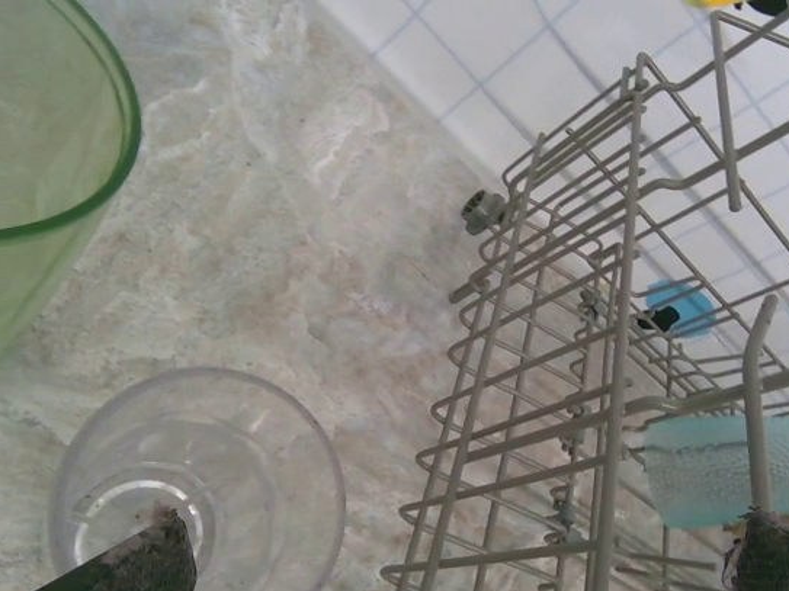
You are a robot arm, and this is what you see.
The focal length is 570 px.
What move do the gripper fingers need, in their own frame, to reach the light green cup at (47, 145)? left 11.4 cm; up 5.2 cm; forward 9.2 cm
